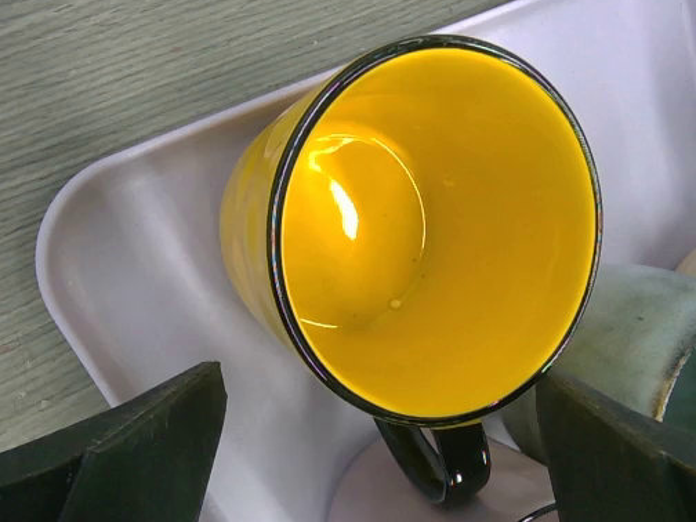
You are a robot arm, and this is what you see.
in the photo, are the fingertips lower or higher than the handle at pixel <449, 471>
The fingertips are higher in the photo.

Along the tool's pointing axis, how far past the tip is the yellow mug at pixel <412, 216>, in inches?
I'd say 2.9 inches.

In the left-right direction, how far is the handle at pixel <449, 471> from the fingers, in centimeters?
1.9 centimeters right, approximately.

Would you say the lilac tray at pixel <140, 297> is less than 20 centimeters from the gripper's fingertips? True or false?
True.

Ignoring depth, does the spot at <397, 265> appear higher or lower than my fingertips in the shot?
The spot at <397, 265> is higher in the shot.

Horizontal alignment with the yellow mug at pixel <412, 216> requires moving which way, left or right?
Right for the yellow mug at pixel <412, 216>.

